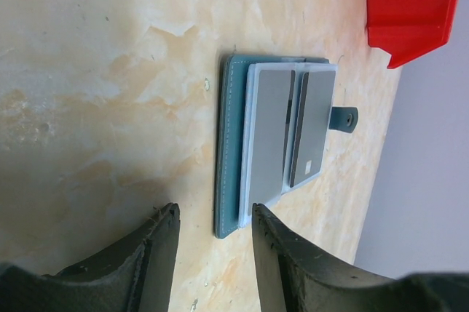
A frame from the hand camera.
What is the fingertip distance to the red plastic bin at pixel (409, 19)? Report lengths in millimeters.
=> 318 mm
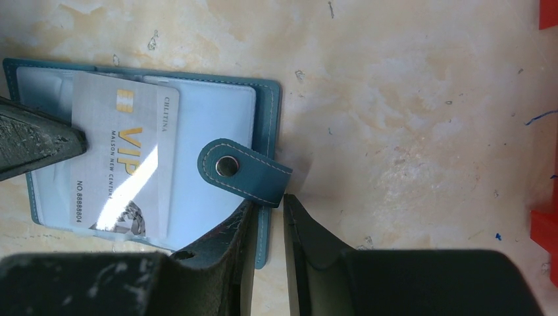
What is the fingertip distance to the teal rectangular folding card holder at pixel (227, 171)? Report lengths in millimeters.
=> 35 mm
